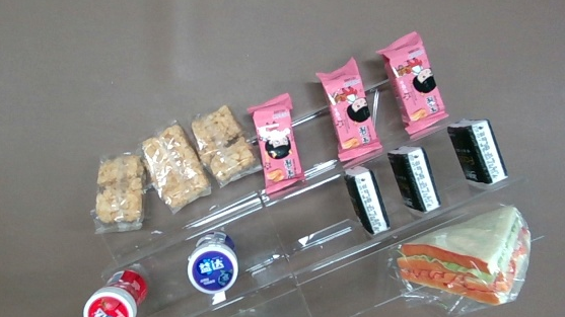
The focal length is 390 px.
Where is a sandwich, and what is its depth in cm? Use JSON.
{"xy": [474, 259], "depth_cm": 35.7}
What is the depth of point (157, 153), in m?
0.55
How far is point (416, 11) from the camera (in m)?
0.56
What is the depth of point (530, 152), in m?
0.59
